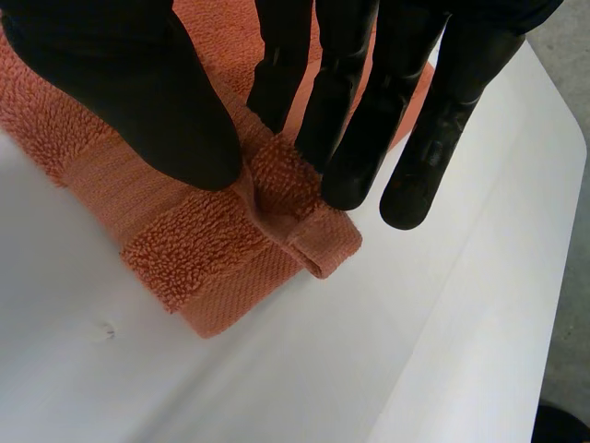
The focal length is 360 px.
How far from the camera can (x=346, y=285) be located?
19.5cm

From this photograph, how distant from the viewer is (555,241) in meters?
0.372

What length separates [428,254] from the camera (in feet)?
0.789

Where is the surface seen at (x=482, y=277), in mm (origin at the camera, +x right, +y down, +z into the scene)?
(142, 44, 268)

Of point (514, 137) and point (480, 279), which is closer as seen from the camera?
point (480, 279)

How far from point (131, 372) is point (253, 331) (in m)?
0.051

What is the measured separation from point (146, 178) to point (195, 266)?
3.9 cm

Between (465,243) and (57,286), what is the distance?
0.831 feet

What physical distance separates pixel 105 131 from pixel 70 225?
39 mm

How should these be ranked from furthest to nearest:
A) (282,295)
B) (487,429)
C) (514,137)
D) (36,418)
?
1. (514,137)
2. (487,429)
3. (282,295)
4. (36,418)

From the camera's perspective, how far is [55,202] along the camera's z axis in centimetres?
13.9

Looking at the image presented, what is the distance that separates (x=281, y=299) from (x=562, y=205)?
40.4 centimetres

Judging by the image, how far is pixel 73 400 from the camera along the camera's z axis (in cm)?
12.5

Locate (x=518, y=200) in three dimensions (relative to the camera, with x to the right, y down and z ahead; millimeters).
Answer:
(215, -17, 342)

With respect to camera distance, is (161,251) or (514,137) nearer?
(161,251)

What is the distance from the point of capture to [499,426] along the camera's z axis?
233mm

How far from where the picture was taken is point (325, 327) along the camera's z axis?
181mm

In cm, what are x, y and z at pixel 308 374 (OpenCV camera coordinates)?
(0.8, 7.2, 16.8)

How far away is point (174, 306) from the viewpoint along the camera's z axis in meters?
0.141

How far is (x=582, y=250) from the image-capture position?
655 millimetres

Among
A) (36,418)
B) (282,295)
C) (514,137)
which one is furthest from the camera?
(514,137)

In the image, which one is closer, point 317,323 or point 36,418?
point 36,418

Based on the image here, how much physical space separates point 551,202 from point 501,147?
0.342 feet
